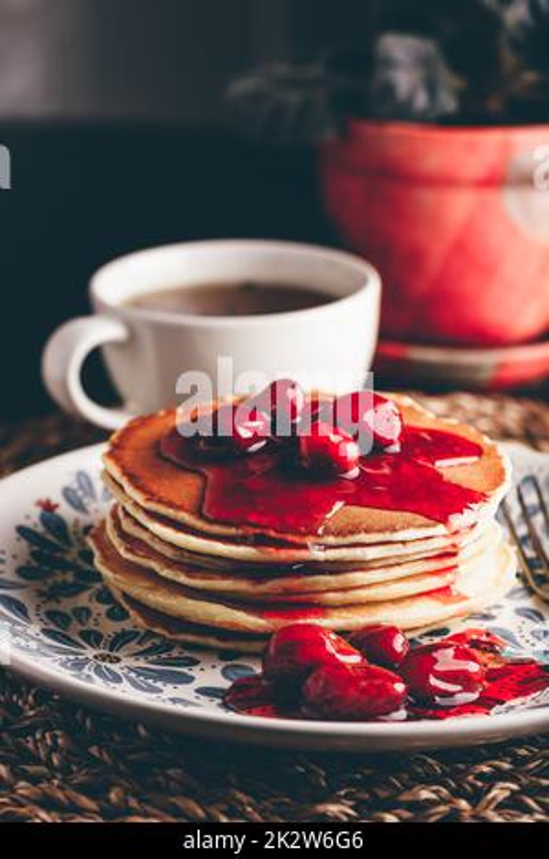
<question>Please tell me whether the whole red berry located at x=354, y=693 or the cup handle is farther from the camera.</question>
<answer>The cup handle.</answer>
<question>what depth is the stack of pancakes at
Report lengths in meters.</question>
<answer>0.524 m.</answer>
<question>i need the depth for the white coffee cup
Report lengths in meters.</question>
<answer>0.666 m.</answer>
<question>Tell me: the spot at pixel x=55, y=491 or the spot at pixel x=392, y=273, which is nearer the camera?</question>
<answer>The spot at pixel x=55, y=491.</answer>
